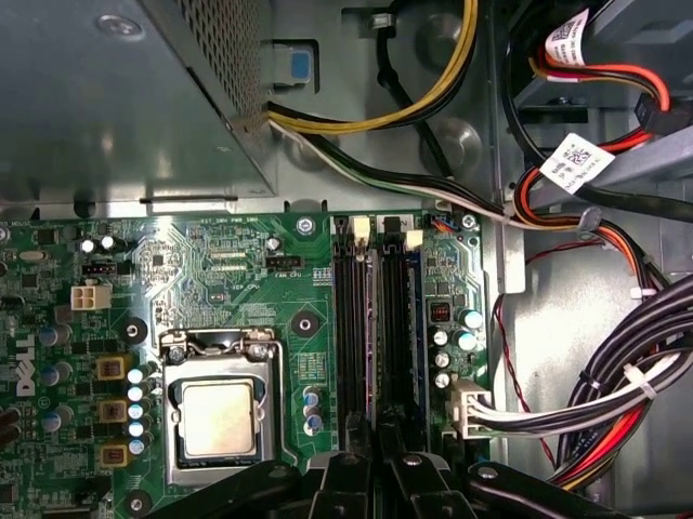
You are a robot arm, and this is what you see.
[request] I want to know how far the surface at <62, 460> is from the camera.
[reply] It's roughly 18.3 centimeters from the lens.
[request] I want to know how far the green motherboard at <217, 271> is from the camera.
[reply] It's roughly 18.8 centimeters from the lens.
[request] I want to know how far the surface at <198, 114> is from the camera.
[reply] It's roughly 9.6 centimeters from the lens.
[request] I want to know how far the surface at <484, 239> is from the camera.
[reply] It's roughly 20.0 centimeters from the lens.
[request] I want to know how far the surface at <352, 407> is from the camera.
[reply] It's roughly 17.7 centimeters from the lens.
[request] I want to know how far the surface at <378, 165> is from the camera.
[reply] It's roughly 20.2 centimeters from the lens.
